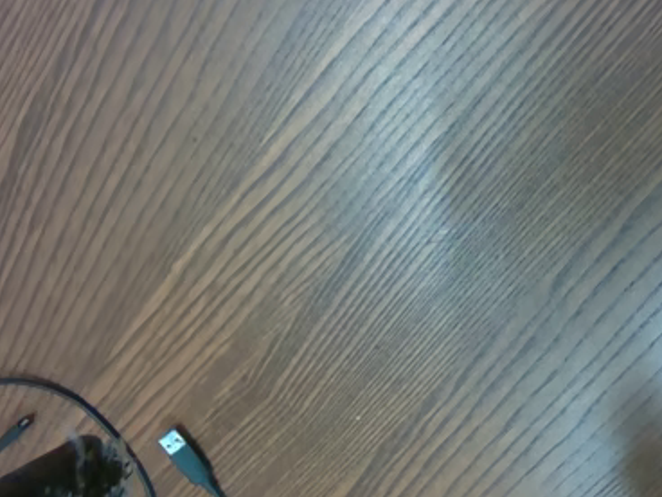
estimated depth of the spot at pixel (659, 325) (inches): 11.3
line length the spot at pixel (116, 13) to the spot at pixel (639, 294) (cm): 31.8
